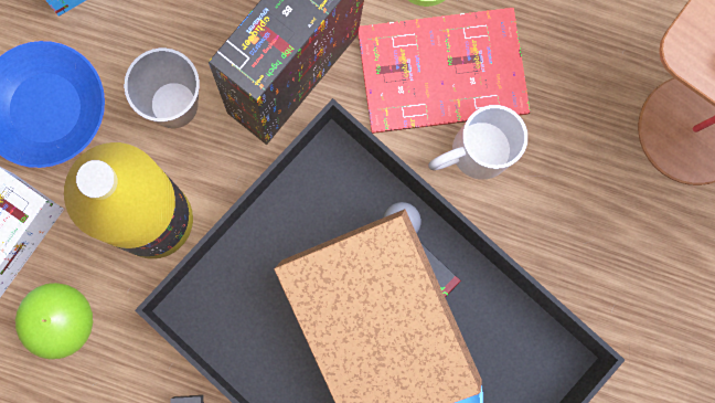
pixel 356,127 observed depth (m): 1.062
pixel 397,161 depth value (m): 1.054
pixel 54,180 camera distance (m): 1.108
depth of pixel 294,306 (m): 1.008
